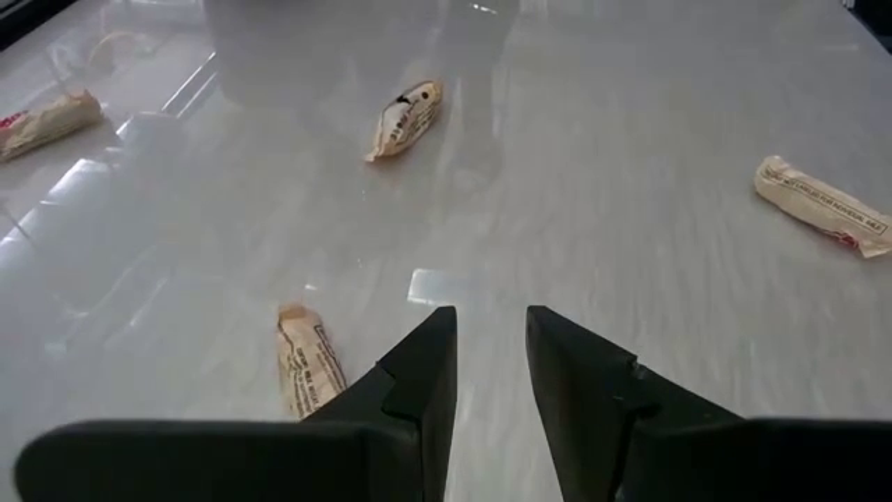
**Question:** Would a line sliding down from the top of the photo reach the tan candy wrapper near column 806, row 197 before the pale wrapper near column 407, row 117?
**Answer:** no

**Question:** Going from the bottom of the image toward the top, which do you get to later: the pale wrapper near column 407, row 117 or the tan candy wrapper near column 806, row 197?
**Answer:** the pale wrapper

**Question:** Someone behind the camera has a finger on the tan candy wrapper near column 806, row 197. Should I tell them to slide it right or left to reach the pale wrapper near column 407, row 117?
**Answer:** left

**Question:** After releasing the pale wrapper near column 407, row 117, which way in the camera image should the wrist move to get to the tan candy wrapper near column 806, row 197, left or right?
**Answer:** right

